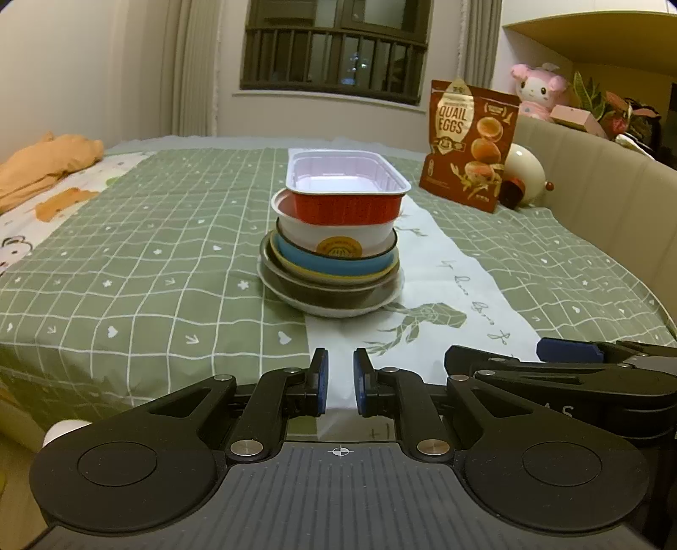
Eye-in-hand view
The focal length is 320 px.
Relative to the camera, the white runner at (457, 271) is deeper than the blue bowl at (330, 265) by 17 centimeters.
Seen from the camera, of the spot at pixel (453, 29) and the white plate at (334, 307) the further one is the spot at pixel (453, 29).
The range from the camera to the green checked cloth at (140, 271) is 39 centimeters.
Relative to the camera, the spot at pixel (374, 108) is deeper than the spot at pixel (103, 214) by 167 centimeters.
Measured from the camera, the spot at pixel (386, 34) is 194 centimeters away.
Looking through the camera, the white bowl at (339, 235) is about 31 centimeters away.
